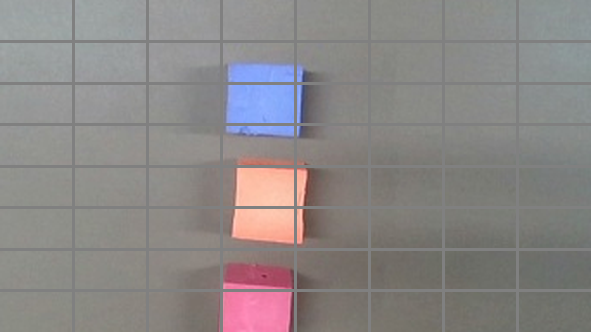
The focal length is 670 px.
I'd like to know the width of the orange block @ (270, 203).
6.0 cm

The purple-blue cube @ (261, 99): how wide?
6.3 cm

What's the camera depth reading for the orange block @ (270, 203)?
57.1 cm

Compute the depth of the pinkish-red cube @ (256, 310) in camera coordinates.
57.8 cm

